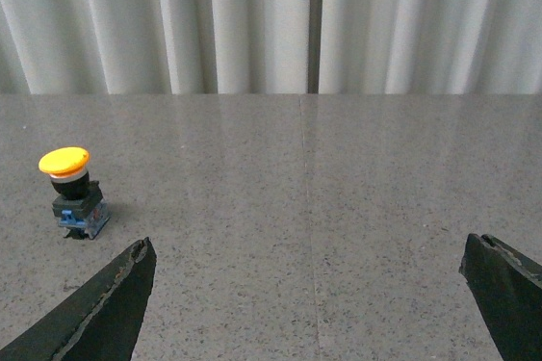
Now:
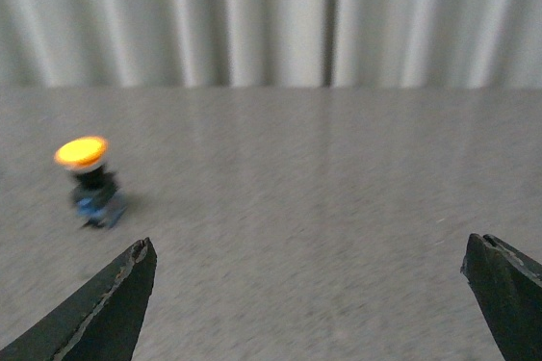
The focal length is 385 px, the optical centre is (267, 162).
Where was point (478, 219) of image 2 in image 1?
[461, 224]
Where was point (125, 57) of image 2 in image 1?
[109, 64]
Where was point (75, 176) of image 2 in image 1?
[57, 186]
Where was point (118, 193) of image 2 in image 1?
[102, 203]
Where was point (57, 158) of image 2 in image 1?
[39, 167]
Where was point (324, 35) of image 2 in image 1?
[309, 42]
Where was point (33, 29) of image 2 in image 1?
[14, 36]
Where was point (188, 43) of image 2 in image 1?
[173, 51]
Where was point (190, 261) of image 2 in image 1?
[174, 270]
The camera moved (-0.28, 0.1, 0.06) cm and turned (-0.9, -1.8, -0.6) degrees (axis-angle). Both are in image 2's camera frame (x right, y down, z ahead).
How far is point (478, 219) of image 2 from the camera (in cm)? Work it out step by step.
In image 1: (461, 224)
Lens distortion: small
With the camera's turn undone = (461, 224) rotated by (0.9, 1.8, 0.6) degrees = (475, 221)
Disparity in x = 475 - 478 = -3 px, too small to triangulate
Depth ~ 35.1 cm
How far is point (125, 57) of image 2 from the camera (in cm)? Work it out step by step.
In image 1: (109, 64)
Lens distortion: small
With the camera's turn undone = (109, 64) rotated by (0.9, 1.8, 0.6) degrees = (123, 57)
Disparity in x = 123 - 125 = -2 px, too small to triangulate
Depth ~ 65.7 cm
